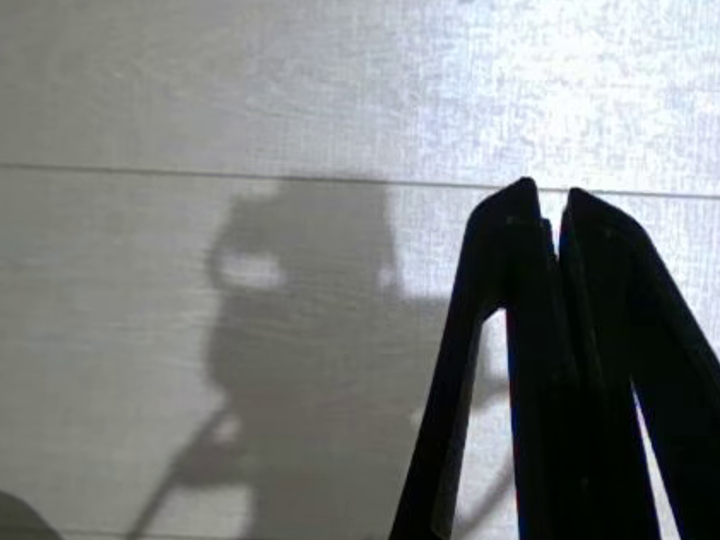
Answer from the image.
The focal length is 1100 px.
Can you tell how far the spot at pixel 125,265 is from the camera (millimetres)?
approximately 592 millimetres

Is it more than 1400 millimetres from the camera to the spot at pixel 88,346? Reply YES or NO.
NO

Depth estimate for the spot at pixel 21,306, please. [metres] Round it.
approximately 0.60 metres

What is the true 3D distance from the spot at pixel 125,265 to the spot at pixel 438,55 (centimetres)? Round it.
approximately 20 centimetres

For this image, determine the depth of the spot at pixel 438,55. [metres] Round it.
approximately 0.57 metres

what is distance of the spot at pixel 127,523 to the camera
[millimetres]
approximately 593 millimetres

